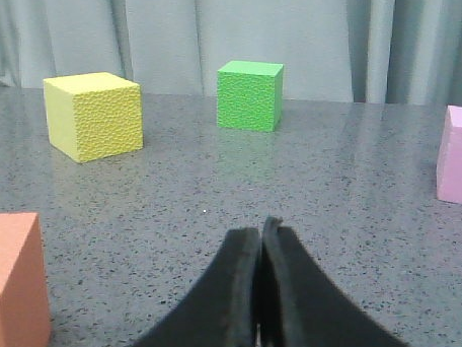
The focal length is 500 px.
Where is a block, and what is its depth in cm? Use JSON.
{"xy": [94, 107], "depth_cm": 41.0}
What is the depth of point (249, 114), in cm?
51.2
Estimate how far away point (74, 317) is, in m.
0.240
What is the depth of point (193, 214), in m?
0.341
